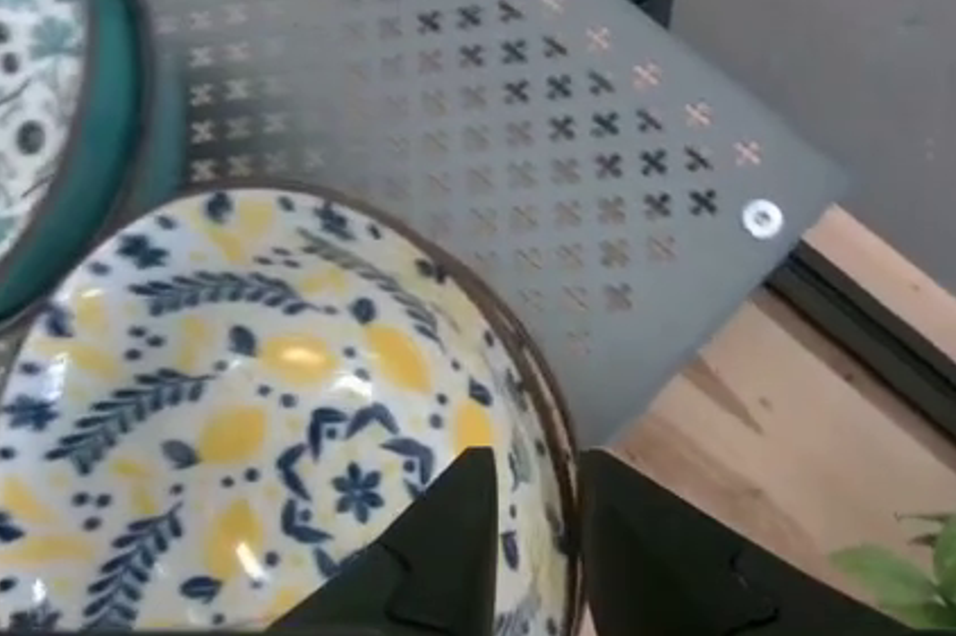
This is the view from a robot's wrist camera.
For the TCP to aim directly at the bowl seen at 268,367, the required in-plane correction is 5.0 centimeters left and 0.1 centimeters up.
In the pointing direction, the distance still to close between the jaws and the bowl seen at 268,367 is 4.0 centimeters.
